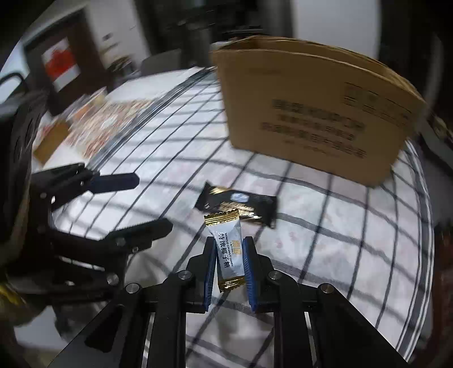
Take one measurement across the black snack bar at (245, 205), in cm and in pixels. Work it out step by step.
True size: about 9.7 cm
Edges: (200, 194), (276, 213)
Apparent size = sqrt((276 - 200)^2 + (213 - 194)^2) = 78 px
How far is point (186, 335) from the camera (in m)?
0.133
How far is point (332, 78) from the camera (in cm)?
11.2
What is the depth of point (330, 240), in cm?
16.9
